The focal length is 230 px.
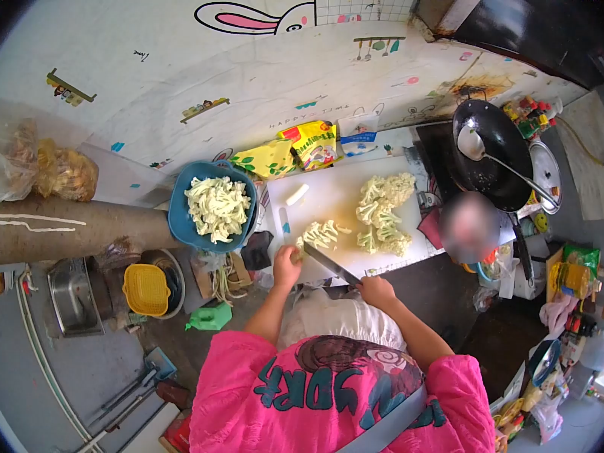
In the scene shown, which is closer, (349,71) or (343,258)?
(349,71)

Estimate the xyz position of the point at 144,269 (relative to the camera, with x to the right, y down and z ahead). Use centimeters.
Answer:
(-74.0, 19.2, 89.8)

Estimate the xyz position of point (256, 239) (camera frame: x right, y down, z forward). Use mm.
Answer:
(-135, 39, 688)

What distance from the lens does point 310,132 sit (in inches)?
22.23

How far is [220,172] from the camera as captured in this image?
578 millimetres

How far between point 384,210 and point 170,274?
0.992m

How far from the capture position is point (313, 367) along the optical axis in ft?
0.856

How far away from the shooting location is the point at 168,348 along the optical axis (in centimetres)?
141.9

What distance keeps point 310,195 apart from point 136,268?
0.881 meters

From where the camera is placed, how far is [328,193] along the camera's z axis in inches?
26.44

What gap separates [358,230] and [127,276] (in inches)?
39.43

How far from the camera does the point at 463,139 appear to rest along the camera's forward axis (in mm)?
505

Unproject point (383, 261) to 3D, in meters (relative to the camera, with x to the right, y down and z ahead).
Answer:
(0.244, 0.103, 0.667)

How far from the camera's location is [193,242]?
0.541 m

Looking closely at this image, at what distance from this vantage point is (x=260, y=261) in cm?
67.3

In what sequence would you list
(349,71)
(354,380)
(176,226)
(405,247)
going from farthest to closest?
(405,247) → (176,226) → (349,71) → (354,380)

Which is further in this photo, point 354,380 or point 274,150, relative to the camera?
point 274,150

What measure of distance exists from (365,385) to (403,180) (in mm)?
542

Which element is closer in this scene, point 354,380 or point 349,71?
point 354,380

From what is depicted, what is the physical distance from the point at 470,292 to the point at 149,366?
2479mm

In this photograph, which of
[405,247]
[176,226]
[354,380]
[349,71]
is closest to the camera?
[354,380]

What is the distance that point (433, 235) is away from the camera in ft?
2.077

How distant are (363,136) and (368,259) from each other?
0.357 metres
